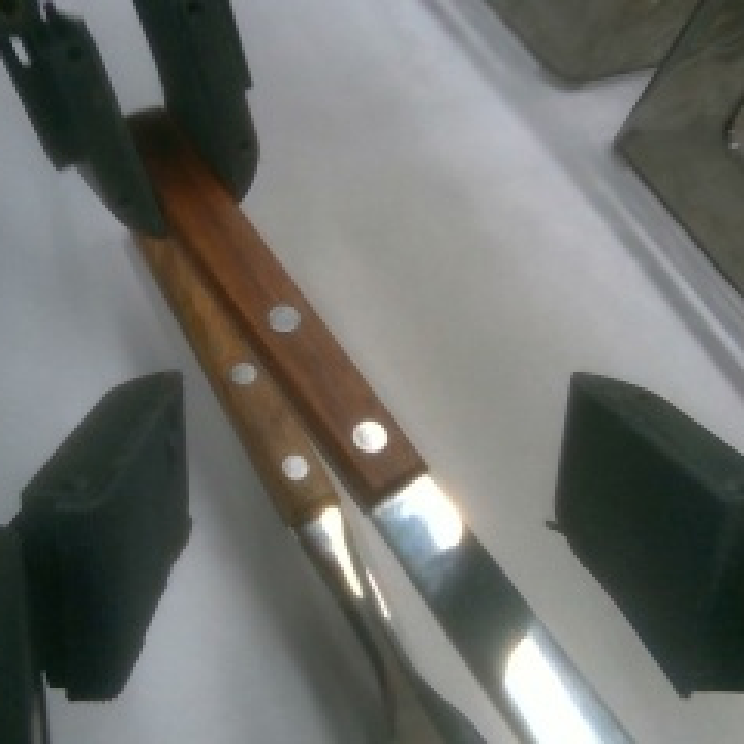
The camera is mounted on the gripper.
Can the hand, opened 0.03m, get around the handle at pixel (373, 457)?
yes

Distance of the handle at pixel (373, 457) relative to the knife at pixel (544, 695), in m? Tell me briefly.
It's about 0.036m.

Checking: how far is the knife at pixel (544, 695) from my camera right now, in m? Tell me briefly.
The knife at pixel (544, 695) sits about 0.083m away.

